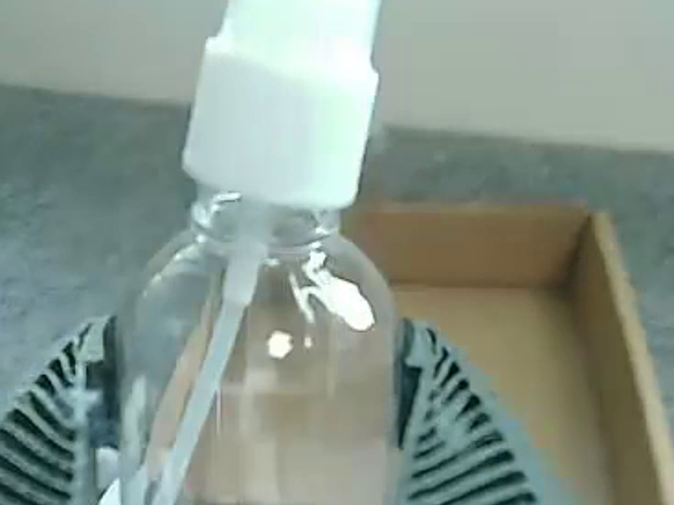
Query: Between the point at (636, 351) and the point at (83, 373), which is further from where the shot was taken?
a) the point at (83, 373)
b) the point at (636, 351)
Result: b
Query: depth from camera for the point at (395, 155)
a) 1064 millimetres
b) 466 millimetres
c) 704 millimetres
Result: b
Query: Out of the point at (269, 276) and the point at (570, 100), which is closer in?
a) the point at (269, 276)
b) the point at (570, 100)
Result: a
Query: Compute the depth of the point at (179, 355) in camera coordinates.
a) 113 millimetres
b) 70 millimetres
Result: a
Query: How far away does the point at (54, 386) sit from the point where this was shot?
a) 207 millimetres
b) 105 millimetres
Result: b
